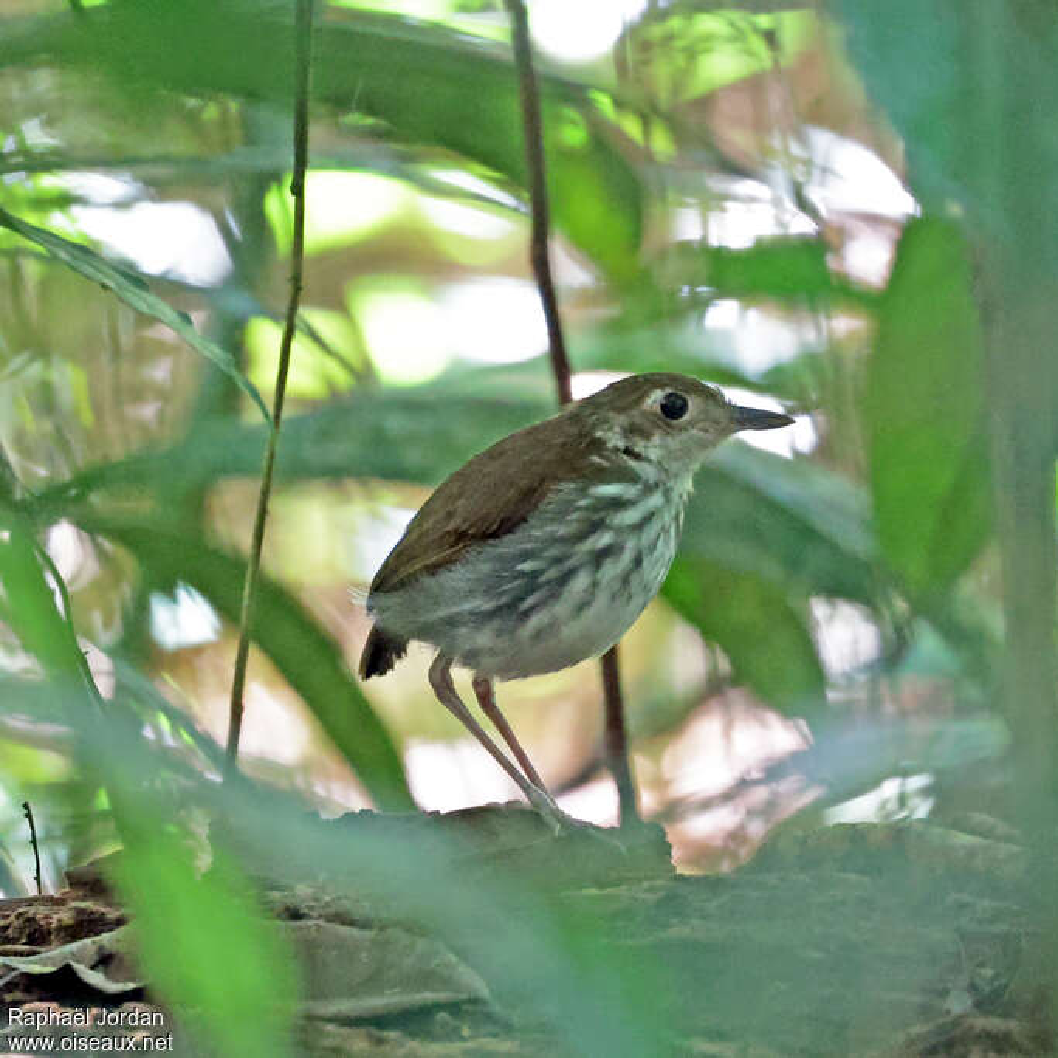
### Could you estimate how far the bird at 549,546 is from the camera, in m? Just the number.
0.603

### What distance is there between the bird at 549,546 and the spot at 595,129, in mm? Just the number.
114

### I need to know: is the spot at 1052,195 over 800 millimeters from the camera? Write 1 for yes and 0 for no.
0

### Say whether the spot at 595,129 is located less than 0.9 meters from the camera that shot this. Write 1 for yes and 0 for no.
1

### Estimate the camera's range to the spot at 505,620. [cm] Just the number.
60.0

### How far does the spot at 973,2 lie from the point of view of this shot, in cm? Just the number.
33.1

